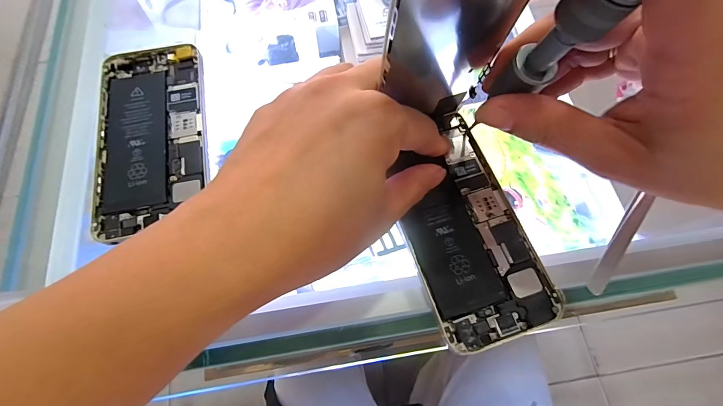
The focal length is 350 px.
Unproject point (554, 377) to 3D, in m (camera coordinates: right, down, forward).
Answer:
(0.557, 0.506, 1.022)

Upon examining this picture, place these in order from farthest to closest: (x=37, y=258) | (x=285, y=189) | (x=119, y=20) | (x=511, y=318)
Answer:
(x=119, y=20) → (x=37, y=258) → (x=511, y=318) → (x=285, y=189)

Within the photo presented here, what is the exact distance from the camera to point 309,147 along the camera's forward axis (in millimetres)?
124

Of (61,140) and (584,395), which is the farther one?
(584,395)

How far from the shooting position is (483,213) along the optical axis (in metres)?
0.184

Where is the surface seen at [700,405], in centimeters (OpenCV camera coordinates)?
(94.5, 56.6, 98.5)

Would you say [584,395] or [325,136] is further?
[584,395]

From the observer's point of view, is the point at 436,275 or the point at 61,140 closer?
the point at 436,275

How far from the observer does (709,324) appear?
1.037m

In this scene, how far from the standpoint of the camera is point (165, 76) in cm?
21.8

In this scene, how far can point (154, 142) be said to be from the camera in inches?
7.83

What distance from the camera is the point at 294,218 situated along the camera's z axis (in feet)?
0.378

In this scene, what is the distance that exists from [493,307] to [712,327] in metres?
1.332

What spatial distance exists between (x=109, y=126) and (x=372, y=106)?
16.7 centimetres

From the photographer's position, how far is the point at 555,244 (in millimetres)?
323

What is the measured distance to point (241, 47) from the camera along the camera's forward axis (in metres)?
0.503

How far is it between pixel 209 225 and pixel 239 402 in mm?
1055

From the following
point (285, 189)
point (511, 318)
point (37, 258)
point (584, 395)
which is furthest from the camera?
point (584, 395)

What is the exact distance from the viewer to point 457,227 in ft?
0.593

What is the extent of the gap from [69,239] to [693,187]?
290 mm

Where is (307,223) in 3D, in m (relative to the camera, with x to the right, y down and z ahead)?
(-0.018, 0.007, 0.116)

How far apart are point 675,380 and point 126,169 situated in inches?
54.52

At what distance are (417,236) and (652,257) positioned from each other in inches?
5.96
